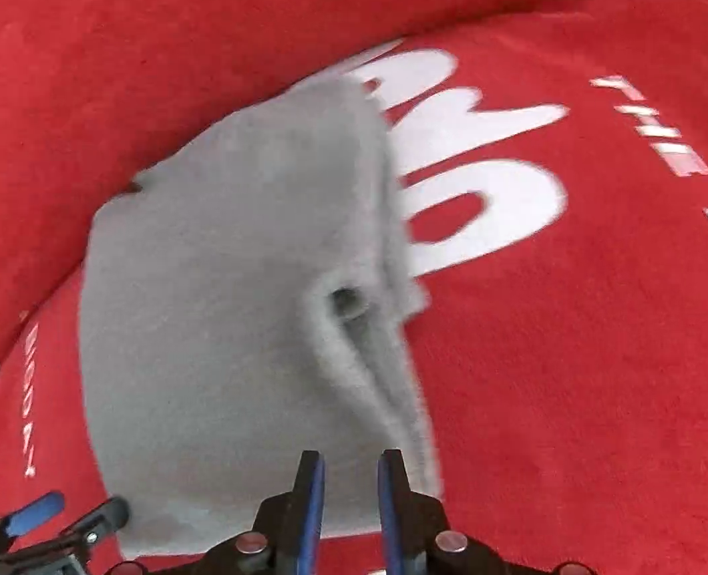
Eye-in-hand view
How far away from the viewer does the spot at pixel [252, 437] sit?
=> 193 mm
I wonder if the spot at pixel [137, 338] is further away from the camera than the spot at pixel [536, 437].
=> yes
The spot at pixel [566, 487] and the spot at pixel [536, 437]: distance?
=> 29 mm
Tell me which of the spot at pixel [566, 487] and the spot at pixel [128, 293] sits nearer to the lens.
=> the spot at pixel [566, 487]
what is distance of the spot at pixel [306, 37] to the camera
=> 272 mm
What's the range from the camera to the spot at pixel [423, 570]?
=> 67 mm
